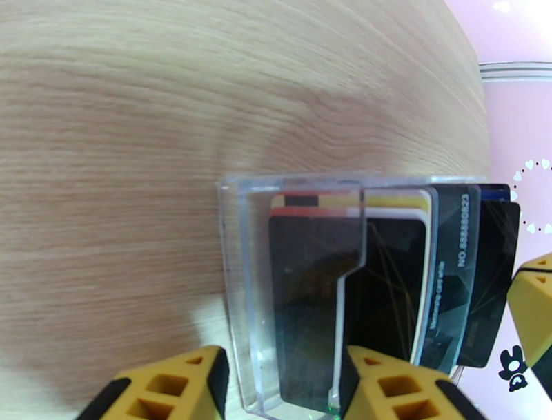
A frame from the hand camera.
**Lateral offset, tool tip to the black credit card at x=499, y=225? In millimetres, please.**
98 mm right.

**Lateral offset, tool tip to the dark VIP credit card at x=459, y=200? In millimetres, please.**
65 mm right.

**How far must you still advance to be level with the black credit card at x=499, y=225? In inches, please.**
1.2 in.

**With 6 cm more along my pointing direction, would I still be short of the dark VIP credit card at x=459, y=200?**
Nope.

